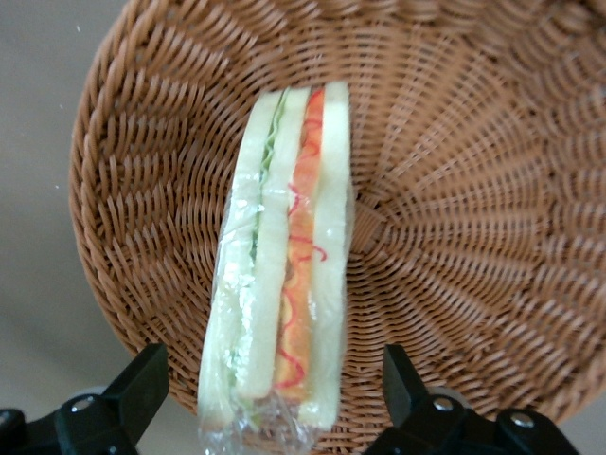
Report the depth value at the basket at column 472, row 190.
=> That's 20 centimetres.
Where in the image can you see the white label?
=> I don't see any white label in this image.
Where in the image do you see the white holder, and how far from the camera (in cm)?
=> I don't see the white holder anywhere in the frame.
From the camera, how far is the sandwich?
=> Depth: 13 centimetres.
